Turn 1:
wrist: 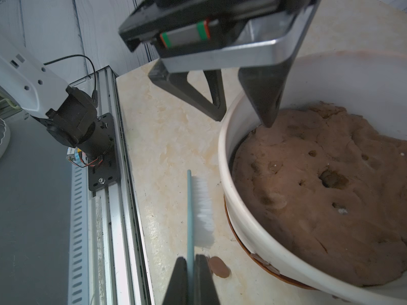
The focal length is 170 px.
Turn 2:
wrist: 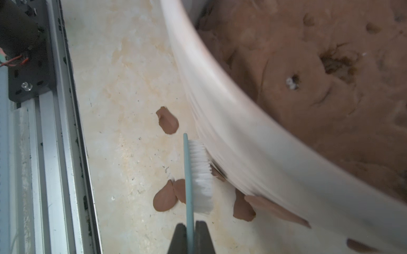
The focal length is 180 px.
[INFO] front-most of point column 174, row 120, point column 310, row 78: point column 310, row 78
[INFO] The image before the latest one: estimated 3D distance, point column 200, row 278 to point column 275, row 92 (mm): 101
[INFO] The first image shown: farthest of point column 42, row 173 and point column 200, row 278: point column 42, row 173
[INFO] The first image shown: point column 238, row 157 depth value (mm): 201
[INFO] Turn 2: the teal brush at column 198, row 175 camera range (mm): 107
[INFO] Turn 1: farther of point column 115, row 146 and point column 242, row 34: point column 115, row 146
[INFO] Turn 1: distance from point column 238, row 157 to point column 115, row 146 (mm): 310
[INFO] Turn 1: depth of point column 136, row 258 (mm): 277
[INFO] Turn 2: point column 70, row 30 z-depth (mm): 284
